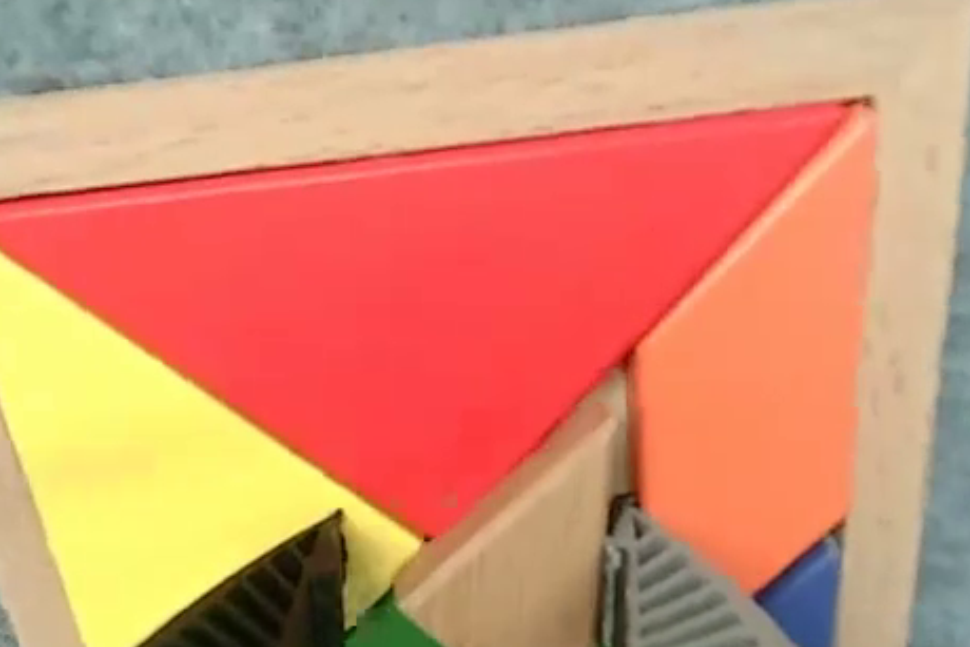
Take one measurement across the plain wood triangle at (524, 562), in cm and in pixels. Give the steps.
True size ≈ 2.1 cm
Edges: (420, 551), (598, 571)
Size in pixels = √((598 − 420)² + (571 − 551)²) = 179 px
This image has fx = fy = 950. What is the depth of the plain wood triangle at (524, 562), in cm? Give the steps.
Distance from the camera = focal length × true size / size in pixels = 950 × 2.1 / 179 = 11.1 cm
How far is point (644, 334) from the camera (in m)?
0.103
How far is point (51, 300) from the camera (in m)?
0.104
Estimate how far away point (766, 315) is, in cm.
10.1
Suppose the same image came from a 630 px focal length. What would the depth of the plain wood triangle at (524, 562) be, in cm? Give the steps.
Distance from the camera = focal length × true size / size in pixels = 630 × 2.1 / 179 = 7.4 cm
